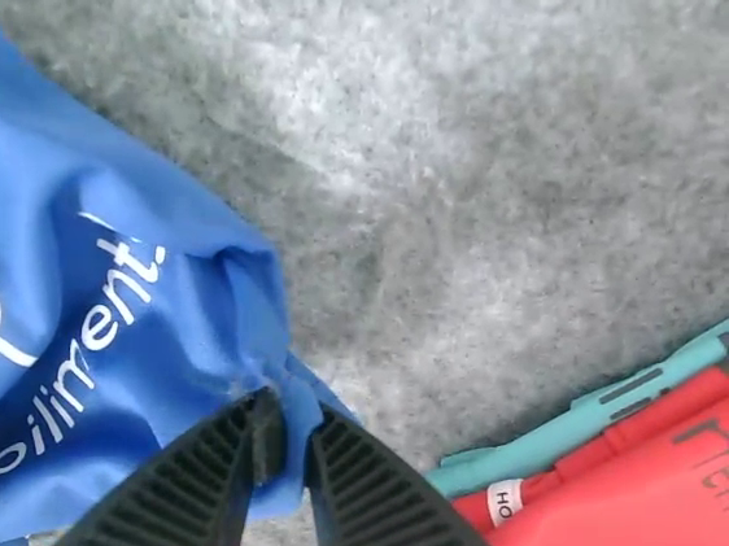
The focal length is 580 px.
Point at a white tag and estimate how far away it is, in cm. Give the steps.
Pixel: (505, 502)
Edges: (503, 481), (507, 518)
Size in the image = sqrt((507 - 503)^2 + (518 - 481)^2) = 37 px
Real size: about 1.1 cm
Depth = focal length * real size / size in the image = 580 * 1.1 / 37 = 17.2 cm
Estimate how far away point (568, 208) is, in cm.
15.6
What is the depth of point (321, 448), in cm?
11.3
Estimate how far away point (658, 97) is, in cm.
14.2
